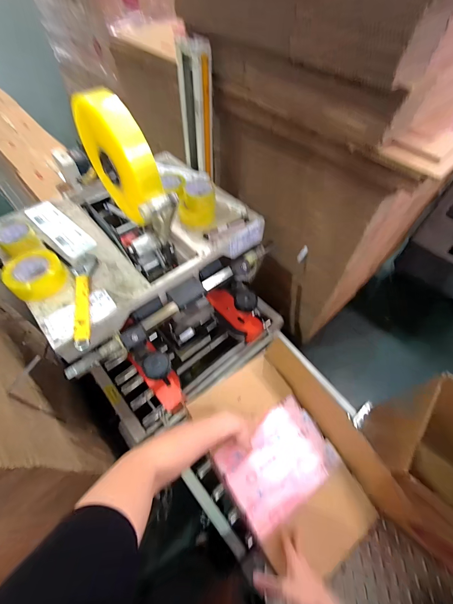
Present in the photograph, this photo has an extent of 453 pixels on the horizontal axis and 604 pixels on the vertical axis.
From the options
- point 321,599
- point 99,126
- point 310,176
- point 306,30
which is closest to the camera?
point 321,599

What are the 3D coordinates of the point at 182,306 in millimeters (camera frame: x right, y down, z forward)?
(-118, 12, 730)

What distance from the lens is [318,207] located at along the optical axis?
0.886 metres

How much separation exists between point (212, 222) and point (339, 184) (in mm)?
389

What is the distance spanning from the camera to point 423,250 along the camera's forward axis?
1644 millimetres

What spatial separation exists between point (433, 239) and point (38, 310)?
6.325ft

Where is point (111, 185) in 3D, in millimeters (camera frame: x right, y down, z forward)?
(-274, -279, 650)

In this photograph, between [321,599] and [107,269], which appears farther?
[107,269]

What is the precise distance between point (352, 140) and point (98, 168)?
0.606 metres

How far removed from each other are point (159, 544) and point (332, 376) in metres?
1.241

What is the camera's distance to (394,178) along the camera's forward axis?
2.135 ft

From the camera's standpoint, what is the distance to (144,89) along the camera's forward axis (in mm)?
1251

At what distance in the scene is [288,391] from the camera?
717 mm

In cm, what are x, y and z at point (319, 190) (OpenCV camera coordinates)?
(29.1, -34.7, 84.7)

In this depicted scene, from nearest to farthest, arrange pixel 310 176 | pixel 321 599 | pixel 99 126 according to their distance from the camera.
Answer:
1. pixel 321 599
2. pixel 99 126
3. pixel 310 176

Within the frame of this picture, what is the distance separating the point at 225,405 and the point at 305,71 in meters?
0.819

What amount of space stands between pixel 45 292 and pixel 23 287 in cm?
4.5

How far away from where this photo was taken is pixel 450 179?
138.0 centimetres

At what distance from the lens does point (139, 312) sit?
2.402 feet

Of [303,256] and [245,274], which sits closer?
[245,274]

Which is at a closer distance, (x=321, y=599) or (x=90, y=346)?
(x=321, y=599)

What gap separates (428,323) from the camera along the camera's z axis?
1677 mm

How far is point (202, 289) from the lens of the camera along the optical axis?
758 mm
